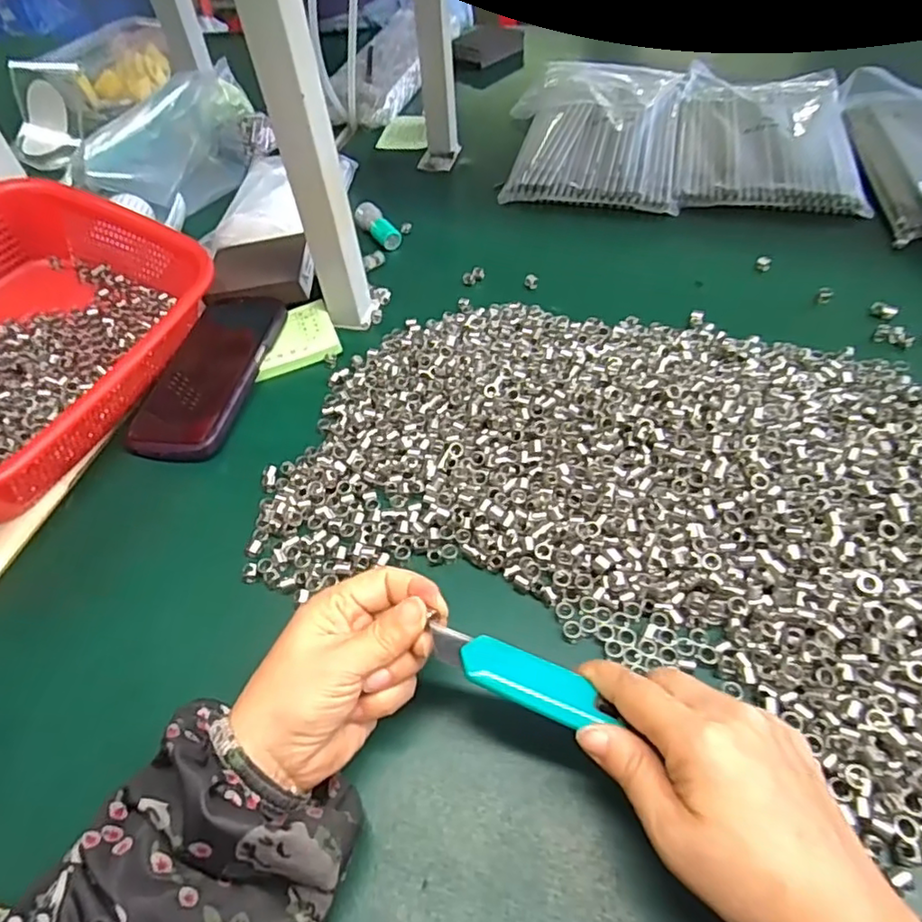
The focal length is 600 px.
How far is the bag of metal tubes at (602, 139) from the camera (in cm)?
72.3
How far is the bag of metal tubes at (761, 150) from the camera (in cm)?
70.2
